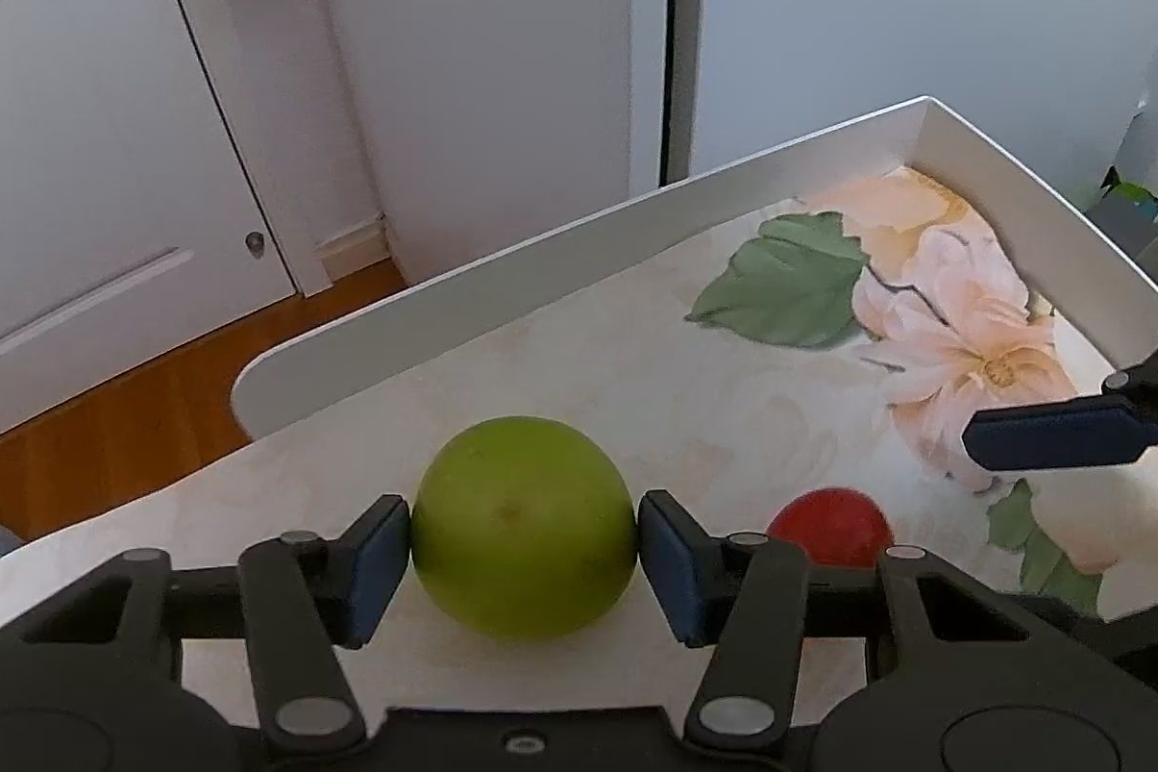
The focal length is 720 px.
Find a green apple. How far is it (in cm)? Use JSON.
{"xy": [523, 518], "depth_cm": 13.5}
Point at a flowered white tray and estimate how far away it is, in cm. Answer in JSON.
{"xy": [631, 230], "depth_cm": 21.5}
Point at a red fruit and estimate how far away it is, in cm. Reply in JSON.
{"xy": [828, 528], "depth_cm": 15.3}
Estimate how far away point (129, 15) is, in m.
0.788
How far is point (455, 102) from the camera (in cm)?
52.6
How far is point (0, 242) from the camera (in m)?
0.899
